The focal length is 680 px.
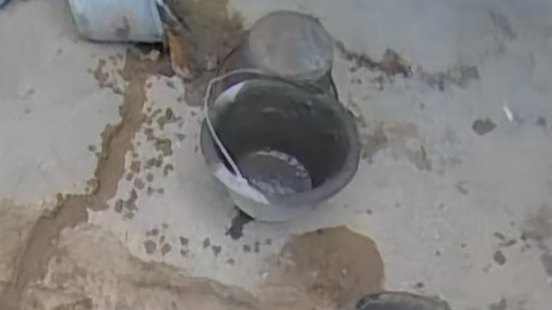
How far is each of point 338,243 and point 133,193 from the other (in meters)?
0.369

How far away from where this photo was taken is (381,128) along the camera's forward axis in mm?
1350

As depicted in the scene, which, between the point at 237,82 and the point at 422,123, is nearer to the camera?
the point at 237,82

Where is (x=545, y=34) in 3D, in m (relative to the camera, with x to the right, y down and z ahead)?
(0.561, -0.253, 1.538)

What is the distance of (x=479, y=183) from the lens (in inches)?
52.35

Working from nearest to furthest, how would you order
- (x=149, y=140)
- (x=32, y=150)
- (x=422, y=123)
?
(x=32, y=150) < (x=149, y=140) < (x=422, y=123)

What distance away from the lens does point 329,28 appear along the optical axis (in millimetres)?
1451

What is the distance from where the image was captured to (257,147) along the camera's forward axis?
1.219m

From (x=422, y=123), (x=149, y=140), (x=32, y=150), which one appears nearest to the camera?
(x=32, y=150)

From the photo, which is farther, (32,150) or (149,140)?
(149,140)

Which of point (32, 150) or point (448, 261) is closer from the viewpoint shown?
point (32, 150)

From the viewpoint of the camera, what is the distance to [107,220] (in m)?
1.131

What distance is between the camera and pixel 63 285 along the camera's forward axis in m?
1.173

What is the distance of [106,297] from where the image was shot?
3.936 feet

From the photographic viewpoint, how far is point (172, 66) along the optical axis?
131.1 centimetres

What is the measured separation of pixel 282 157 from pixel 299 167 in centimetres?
3.8

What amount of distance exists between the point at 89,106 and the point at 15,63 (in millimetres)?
160

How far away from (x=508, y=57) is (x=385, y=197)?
452mm

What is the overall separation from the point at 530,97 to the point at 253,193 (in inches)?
27.22

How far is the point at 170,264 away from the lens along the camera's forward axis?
3.786ft

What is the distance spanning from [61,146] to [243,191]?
339 millimetres

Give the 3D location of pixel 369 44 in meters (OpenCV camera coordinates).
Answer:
(0.195, -0.236, 1.497)

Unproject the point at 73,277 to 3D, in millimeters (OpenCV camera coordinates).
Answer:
(-363, 221, 1177)
